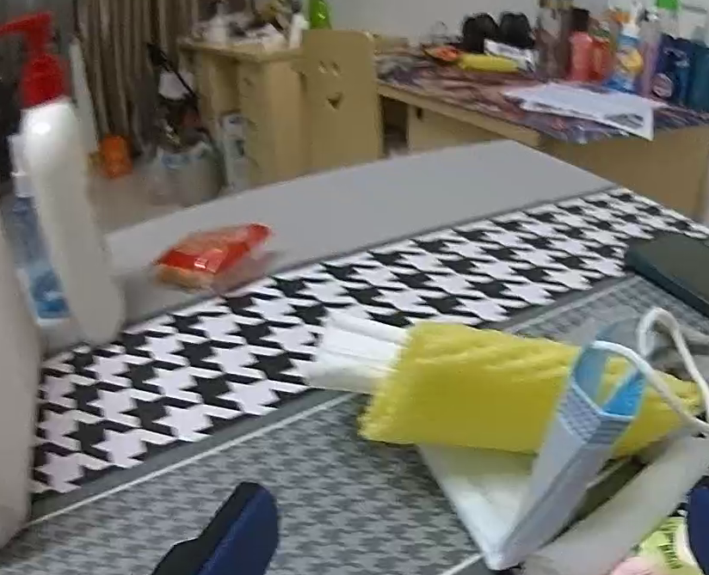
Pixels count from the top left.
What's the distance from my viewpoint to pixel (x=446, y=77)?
Approximately 38.7 inches.

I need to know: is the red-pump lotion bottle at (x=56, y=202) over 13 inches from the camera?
Nope.

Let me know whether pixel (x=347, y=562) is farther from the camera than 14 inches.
Nope.

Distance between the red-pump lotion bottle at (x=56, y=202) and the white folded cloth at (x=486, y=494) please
Approximately 10.1 inches.

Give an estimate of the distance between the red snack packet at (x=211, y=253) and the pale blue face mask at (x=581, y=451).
Approximately 10.8 inches.

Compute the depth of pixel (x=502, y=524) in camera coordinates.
Approximately 6.8 inches.

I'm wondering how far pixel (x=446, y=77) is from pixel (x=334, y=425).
Approximately 35.6 inches.

